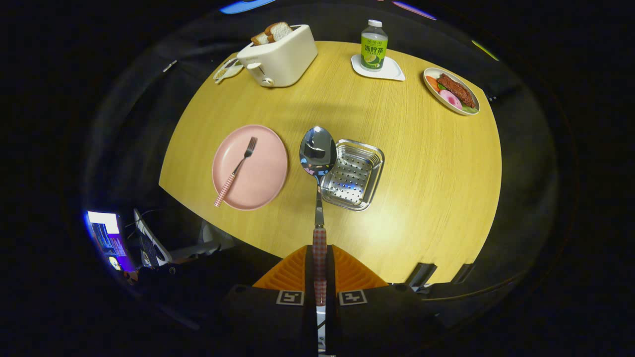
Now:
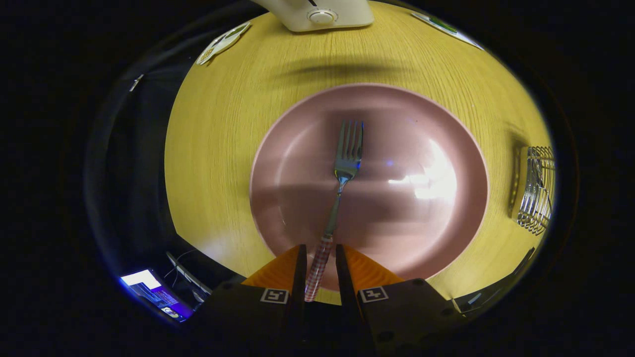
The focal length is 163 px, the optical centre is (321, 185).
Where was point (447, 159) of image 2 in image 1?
[282, 155]
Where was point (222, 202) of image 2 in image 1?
[199, 165]
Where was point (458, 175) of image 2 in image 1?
[284, 162]
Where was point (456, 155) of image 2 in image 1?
[284, 154]
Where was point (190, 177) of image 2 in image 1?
[187, 149]
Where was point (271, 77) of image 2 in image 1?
[240, 112]
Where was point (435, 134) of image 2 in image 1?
[279, 145]
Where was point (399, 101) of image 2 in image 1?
[270, 132]
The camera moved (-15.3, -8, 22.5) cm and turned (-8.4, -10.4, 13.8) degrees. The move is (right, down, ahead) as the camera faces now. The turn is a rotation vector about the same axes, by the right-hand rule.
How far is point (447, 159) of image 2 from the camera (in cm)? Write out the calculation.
Same point in image 1: (282, 155)
Lens distortion: too large to triangulate
Depth by eye ~ 10.8 cm
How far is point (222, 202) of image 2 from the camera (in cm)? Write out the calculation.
Same point in image 1: (199, 165)
Lens distortion: too large to triangulate
Depth by eye ~ 21.9 cm
